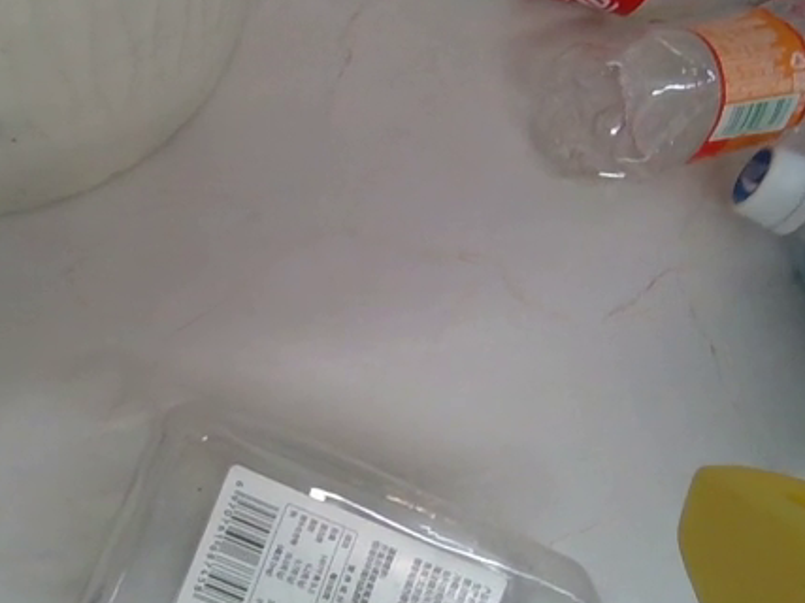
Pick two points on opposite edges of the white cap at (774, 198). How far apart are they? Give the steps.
Physical span ≈ 3.0 cm
Opposite edges: (761, 225), (798, 153)
Apparent span = √((798 − 761)² + (225 − 153)²) = 81 px
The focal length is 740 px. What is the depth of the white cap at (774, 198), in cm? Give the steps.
Distance = focal length × physical span ÷ apparent span = 740 × 3.0 ÷ 81 = 27.4 cm
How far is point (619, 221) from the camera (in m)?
0.30
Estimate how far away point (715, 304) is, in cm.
29.8
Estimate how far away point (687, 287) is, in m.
0.30
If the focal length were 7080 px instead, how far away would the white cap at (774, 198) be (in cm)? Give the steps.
Distance = focal length × physical span ÷ apparent span = 7080 × 3.0 ÷ 81 = 262.2 cm
